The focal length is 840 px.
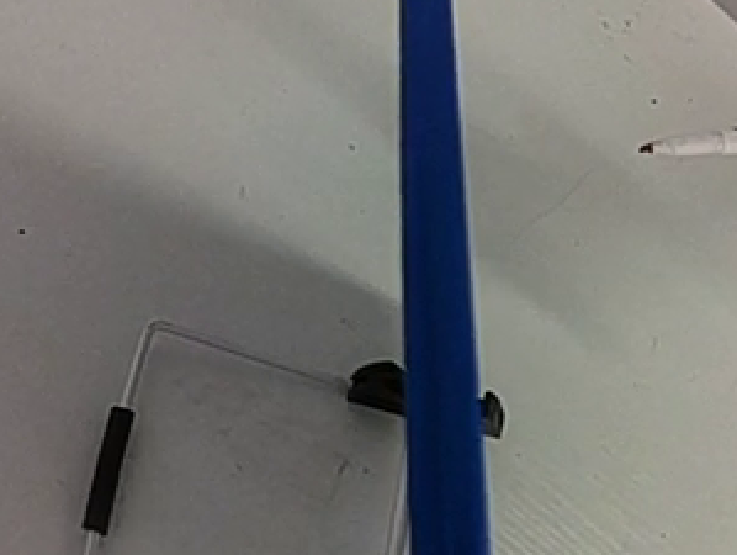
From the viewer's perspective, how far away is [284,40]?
0.481 metres

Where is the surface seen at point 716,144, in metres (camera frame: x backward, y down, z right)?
(-0.299, -0.052, 0.132)

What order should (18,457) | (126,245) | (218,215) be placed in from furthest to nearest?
(218,215)
(126,245)
(18,457)

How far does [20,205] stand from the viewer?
0.377 meters

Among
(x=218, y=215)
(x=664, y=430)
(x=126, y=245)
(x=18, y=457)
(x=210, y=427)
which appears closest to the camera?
(x=18, y=457)

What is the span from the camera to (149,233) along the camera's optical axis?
393 mm

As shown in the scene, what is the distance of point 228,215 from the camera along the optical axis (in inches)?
16.21

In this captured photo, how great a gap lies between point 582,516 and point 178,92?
0.305 metres

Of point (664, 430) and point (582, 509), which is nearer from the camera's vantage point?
point (582, 509)

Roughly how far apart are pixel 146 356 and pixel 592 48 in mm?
397

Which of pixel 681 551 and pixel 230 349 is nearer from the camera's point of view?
pixel 230 349

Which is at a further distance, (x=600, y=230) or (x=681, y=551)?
(x=600, y=230)

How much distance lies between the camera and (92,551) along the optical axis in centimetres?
31.6

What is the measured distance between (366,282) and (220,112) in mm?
122

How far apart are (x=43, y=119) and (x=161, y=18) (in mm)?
99

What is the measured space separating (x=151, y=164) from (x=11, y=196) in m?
0.073

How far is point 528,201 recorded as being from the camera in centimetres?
48.7

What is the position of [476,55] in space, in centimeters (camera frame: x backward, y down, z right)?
(-53.2, -14.5, 6.9)

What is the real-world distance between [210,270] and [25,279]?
8.8 centimetres

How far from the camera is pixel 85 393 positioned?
0.347 metres

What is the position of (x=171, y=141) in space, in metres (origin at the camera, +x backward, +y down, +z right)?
(-0.422, -0.069, -0.102)

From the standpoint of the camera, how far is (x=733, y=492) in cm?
43.8

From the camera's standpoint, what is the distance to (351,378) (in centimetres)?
39.2
